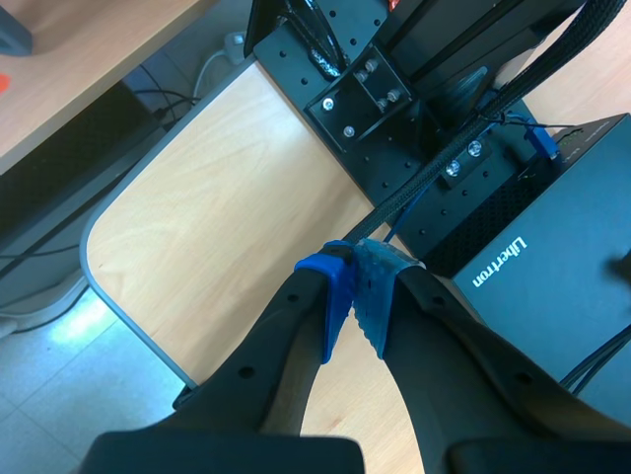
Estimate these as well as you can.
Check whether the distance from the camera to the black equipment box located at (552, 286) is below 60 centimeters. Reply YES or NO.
YES.
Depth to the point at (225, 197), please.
35 centimeters.
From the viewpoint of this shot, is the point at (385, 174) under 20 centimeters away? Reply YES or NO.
NO.
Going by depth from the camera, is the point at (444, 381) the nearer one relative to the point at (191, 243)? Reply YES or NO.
YES.
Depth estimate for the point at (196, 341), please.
36 centimeters.
